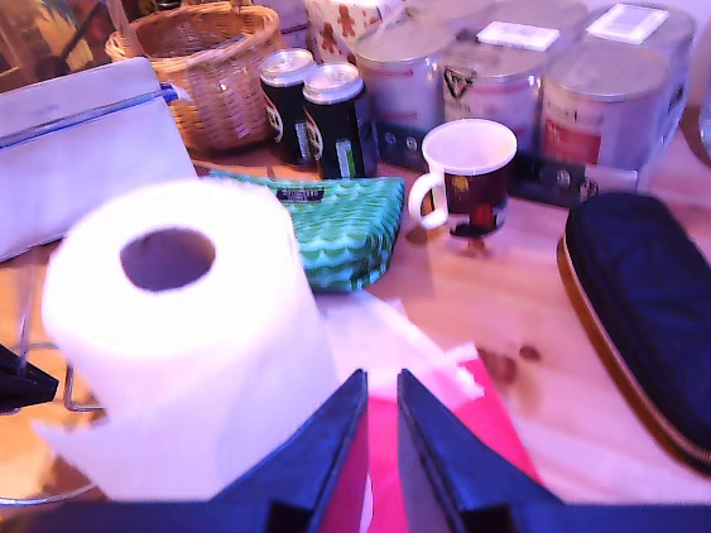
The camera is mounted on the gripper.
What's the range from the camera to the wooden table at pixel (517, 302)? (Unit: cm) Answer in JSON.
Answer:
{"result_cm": 46.4}
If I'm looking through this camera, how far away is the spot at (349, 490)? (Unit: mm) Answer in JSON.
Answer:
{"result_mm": 101}
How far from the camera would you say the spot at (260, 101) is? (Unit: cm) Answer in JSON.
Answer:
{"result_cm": 64.9}
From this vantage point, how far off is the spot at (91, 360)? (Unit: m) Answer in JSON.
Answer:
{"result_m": 0.202}
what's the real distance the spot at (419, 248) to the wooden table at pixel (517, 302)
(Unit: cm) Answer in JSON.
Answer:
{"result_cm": 10.7}
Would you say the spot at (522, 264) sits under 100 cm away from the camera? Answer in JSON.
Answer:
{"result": true}
